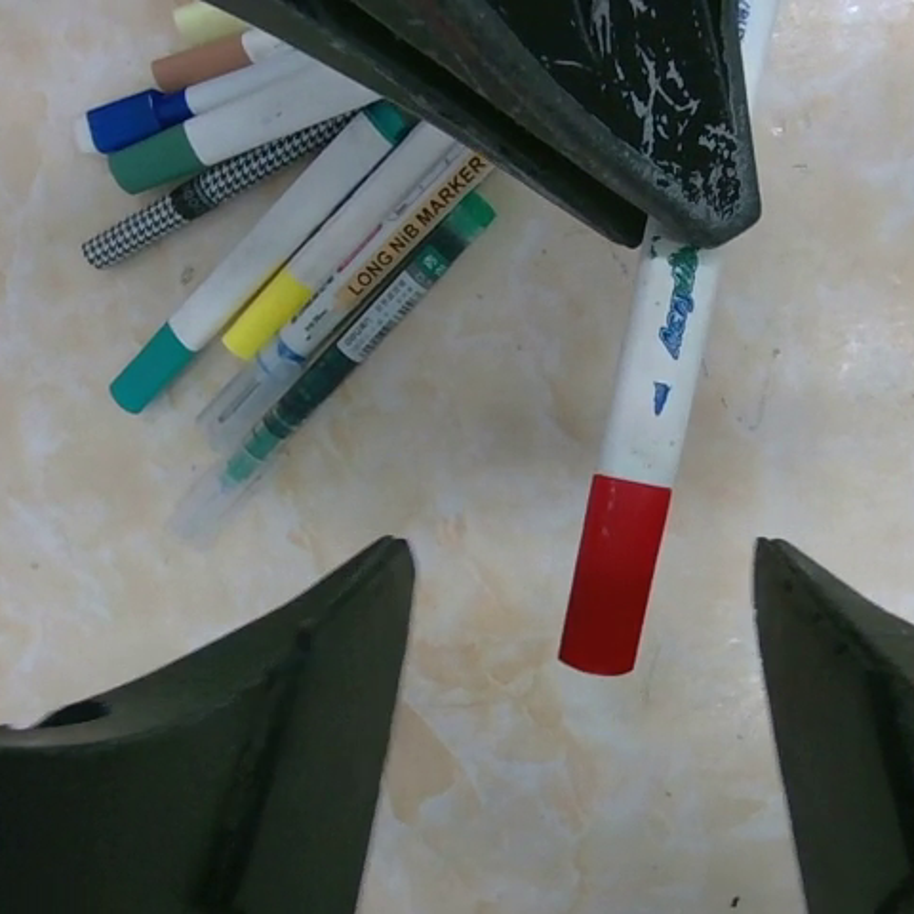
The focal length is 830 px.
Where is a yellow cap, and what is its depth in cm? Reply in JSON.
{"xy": [286, 294], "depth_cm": 23.5}
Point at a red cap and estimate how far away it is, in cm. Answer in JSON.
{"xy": [627, 505], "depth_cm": 12.5}
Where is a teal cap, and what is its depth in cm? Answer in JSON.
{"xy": [162, 360], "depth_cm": 24.4}
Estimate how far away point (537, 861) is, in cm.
25.7
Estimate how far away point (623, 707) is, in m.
0.245
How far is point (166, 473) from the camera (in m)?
0.262
